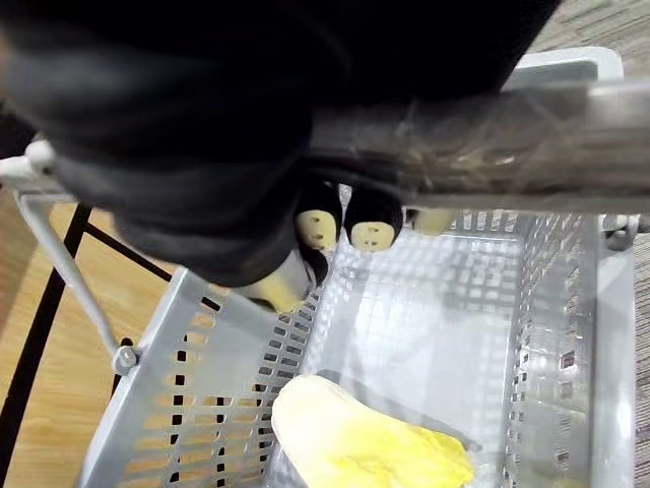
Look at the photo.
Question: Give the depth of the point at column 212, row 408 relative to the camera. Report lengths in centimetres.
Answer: 28.3

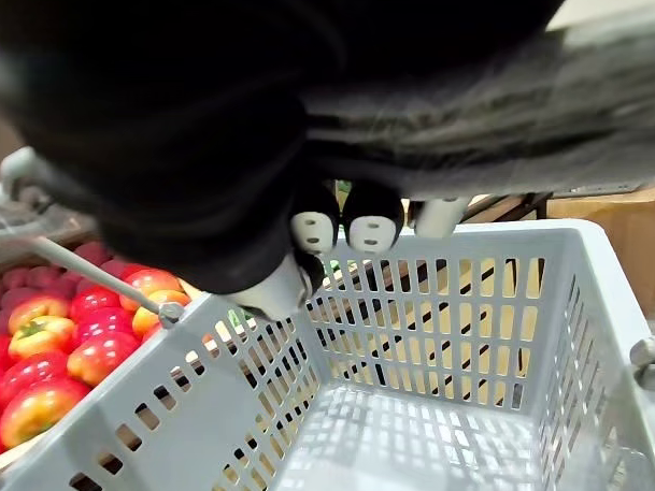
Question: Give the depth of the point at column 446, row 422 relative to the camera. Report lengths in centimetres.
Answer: 32.1

